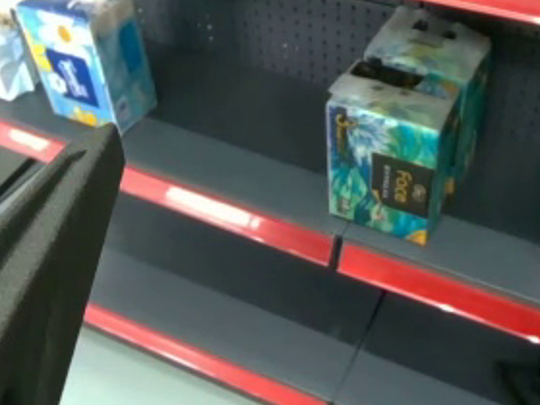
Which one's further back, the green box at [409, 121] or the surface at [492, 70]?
That's the surface at [492, 70].

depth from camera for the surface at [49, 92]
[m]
Roughly 0.956 metres from the viewpoint.

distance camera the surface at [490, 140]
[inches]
About 34.9 inches from the camera.

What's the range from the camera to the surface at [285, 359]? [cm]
About 109.5 centimetres.

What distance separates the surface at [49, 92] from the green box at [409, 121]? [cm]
roughly 56.9 centimetres

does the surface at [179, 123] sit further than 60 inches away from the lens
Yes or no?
No

